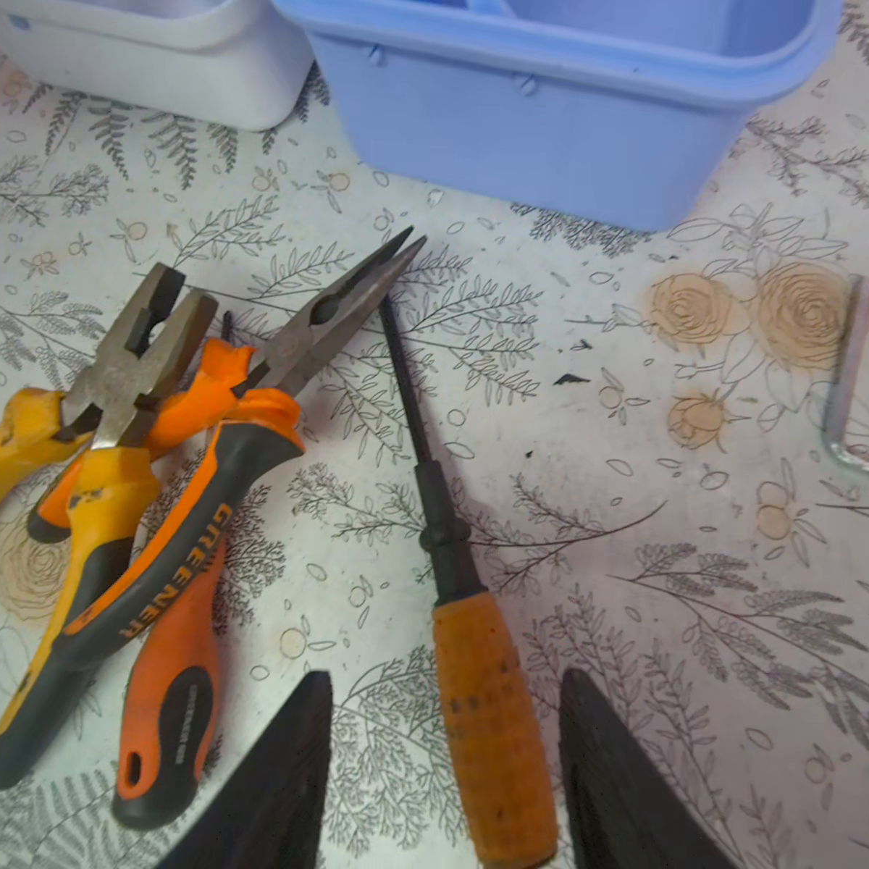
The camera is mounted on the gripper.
### Is the yellow-handled pliers located at (x=103, y=414) to the left of the robot's fingers? Answer yes or no.
yes

### what's the camera-frame offset from the yellow-handled pliers located at (x=103, y=414) to the screwdriver located at (x=484, y=698) (left/right, up/down, forward/back)? A rough figure will do.
12 centimeters right; 7 centimeters down; 3 centimeters back

